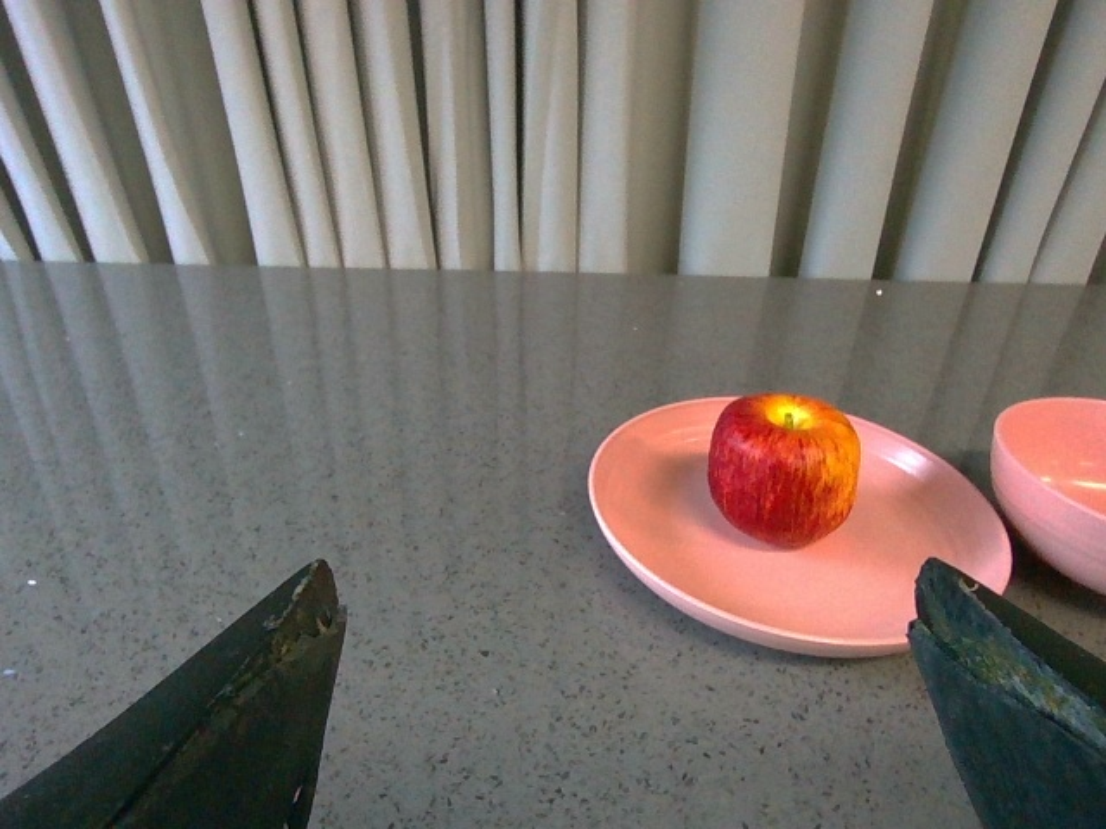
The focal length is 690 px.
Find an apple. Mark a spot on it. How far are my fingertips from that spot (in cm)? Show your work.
Where the fingertips would meet: pixel (613, 569), depth ≈ 10.2 cm
Apple: pixel (785, 449), depth ≈ 30.3 cm
Forward = object depth − fingertip depth = 30.3 − 10.2 = 20.1 cm
Right of the fingertips ≈ 9.4 cm
Down from the fingertips ≈ -1.0 cm
Distance = √(forward² + right² + down²) = √(20.1² + 9.4² + (-1.0)²) = 22.2 cm
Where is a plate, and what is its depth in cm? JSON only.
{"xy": [835, 596], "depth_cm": 30.9}
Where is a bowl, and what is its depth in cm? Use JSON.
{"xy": [1049, 439], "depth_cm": 37.1}
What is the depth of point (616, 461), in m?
0.371
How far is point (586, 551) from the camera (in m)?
0.339
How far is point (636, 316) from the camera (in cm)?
62.8
